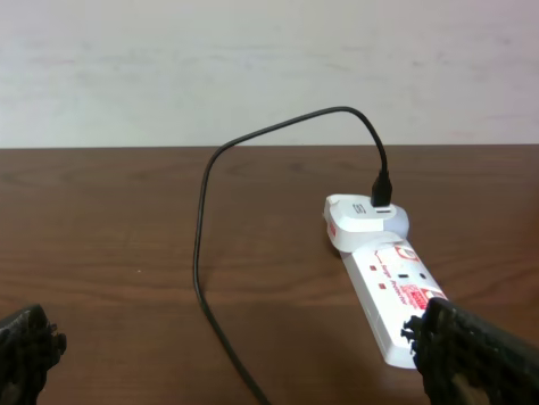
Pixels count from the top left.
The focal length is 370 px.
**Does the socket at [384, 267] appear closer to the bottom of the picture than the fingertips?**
no

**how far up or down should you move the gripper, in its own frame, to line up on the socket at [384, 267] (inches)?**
4.4 inches down

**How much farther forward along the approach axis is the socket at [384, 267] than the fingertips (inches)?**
roughly 7.6 inches

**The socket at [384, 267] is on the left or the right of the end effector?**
right

